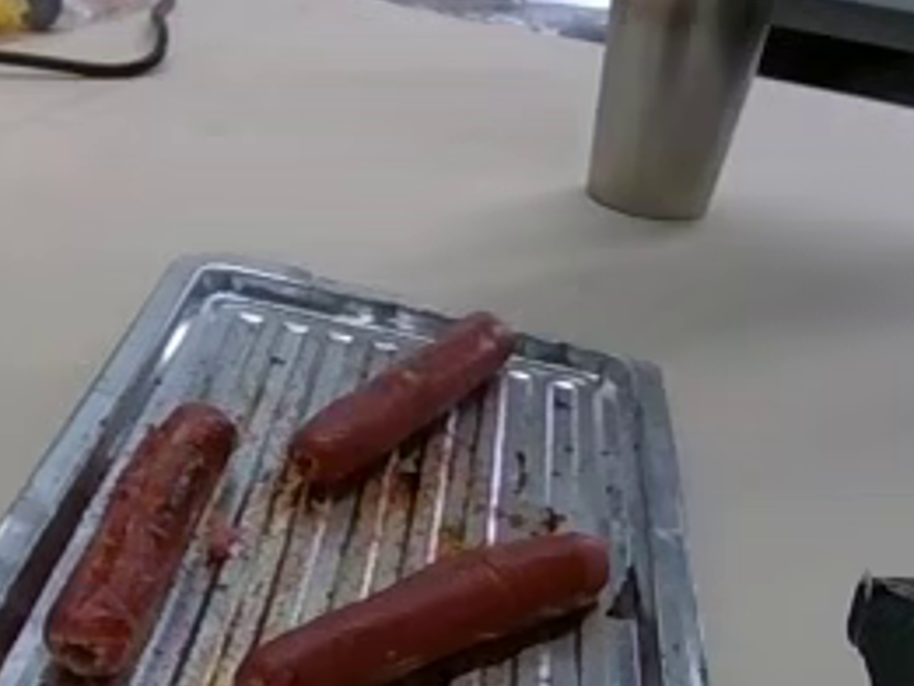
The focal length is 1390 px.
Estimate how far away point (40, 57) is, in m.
0.609
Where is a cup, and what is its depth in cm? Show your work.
Position in the image: (684, 54)
Endpoints: (603, 78), (745, 100)
Size in the image = √((745 − 603)² + (100 − 78)²) = 144 px
Actual size ≈ 5.3 cm
Depth = focal length × actual size / size in the image = 1390 × 5.3 / 144 = 51.2 cm
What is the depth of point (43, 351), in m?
0.369
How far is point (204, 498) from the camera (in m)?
0.308
